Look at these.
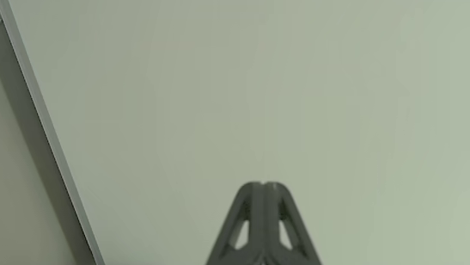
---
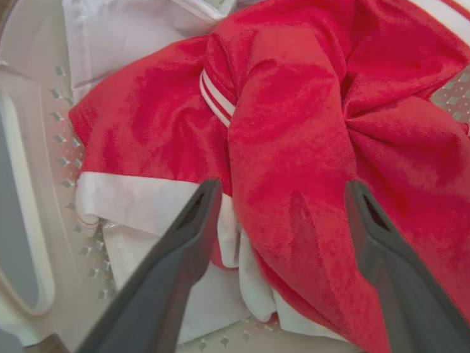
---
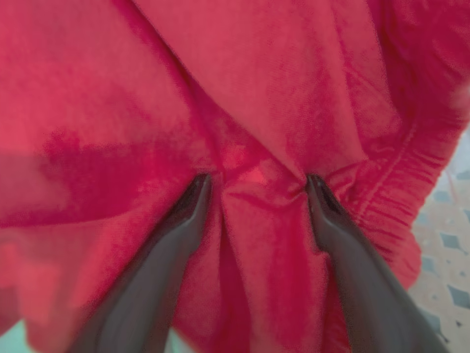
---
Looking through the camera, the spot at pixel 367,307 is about 5.9 cm away.
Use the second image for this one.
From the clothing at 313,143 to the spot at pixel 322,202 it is 3.1 cm.
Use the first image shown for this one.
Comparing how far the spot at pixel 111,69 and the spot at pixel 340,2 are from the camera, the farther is the spot at pixel 111,69.
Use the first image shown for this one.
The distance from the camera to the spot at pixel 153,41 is 66.2 cm.
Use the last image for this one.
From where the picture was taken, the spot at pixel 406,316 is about 5.3 cm away.
